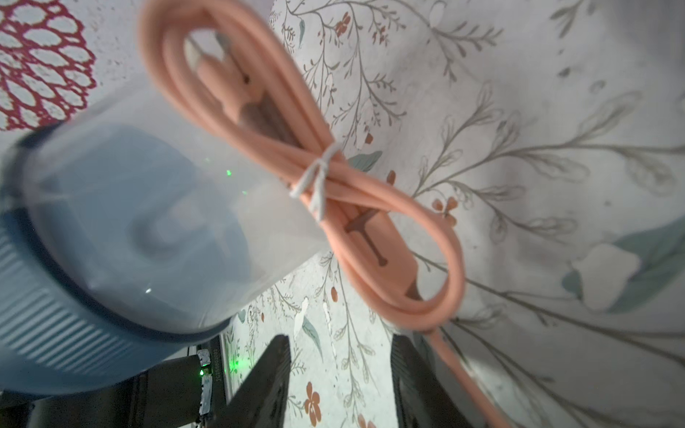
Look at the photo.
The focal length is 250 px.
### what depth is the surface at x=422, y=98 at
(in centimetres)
Depth: 11.6cm.

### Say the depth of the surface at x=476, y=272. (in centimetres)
Approximately 8.9cm.

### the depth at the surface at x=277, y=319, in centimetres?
It's 19.5cm away.

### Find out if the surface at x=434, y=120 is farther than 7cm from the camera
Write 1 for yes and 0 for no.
1

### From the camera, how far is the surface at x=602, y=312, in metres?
The surface at x=602, y=312 sits about 0.065m away.

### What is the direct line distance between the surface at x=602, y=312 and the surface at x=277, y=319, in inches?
Approximately 7.3in.

